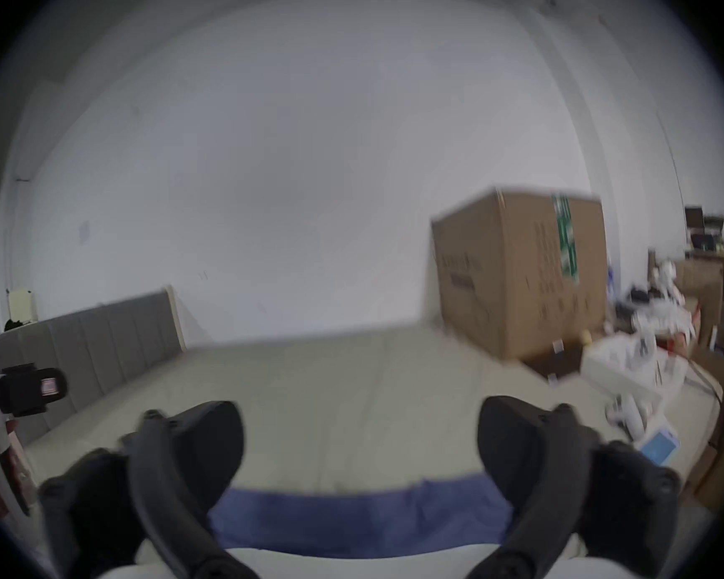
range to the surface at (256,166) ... 107.5 cm.
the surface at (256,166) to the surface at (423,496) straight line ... 141.8 cm.
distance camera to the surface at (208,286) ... 114.5 cm.
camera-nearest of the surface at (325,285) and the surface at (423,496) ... The surface at (423,496).
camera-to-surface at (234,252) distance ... 113.1 cm.
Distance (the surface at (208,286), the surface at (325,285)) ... 66.8 cm.
